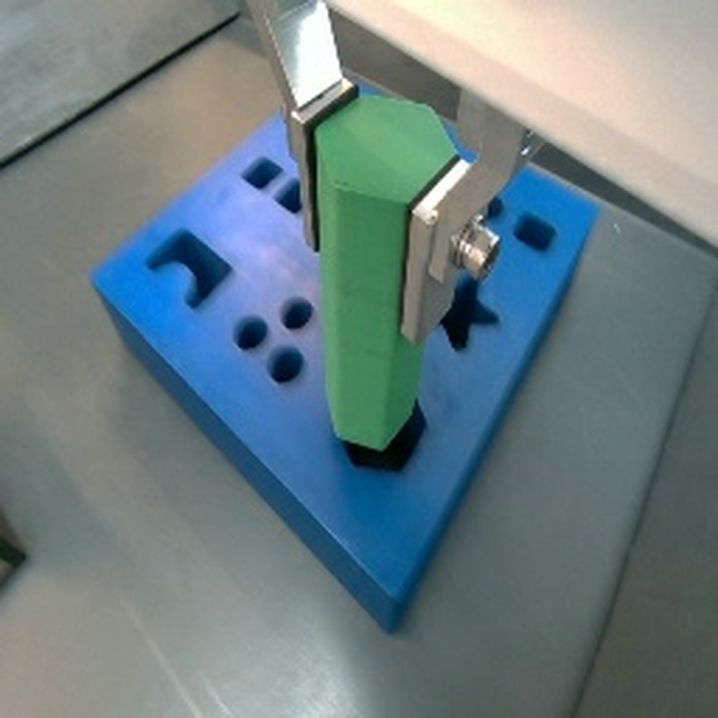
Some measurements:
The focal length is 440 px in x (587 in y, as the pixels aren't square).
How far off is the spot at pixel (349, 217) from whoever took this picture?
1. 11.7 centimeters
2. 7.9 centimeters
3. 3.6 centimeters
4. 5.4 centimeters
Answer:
1.
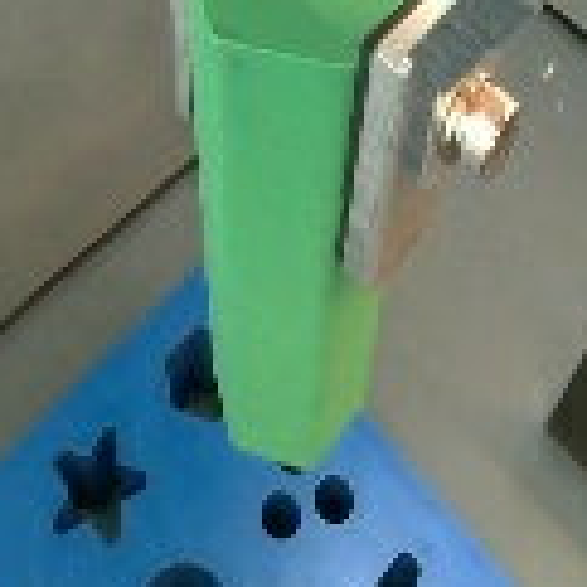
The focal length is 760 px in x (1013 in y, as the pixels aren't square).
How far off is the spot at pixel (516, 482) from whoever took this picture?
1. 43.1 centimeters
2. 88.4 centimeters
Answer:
1.
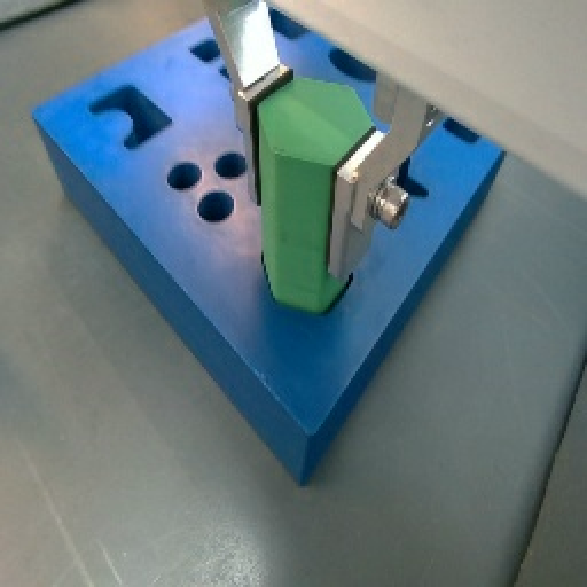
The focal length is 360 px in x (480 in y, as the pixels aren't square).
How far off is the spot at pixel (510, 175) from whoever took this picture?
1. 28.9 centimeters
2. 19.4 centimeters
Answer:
1.
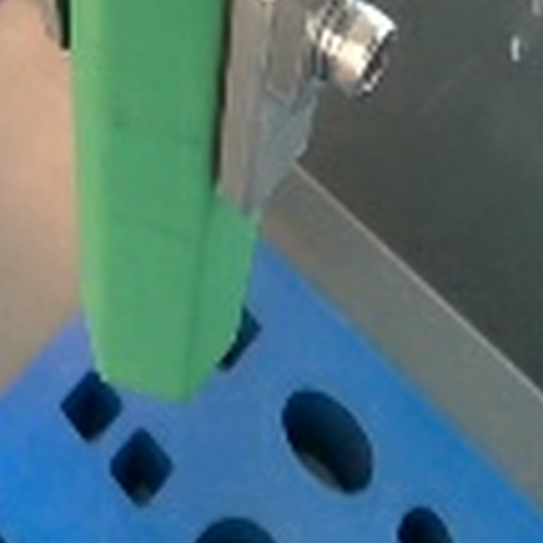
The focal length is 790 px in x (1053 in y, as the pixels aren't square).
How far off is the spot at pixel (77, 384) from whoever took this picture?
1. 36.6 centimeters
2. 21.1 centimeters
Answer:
1.
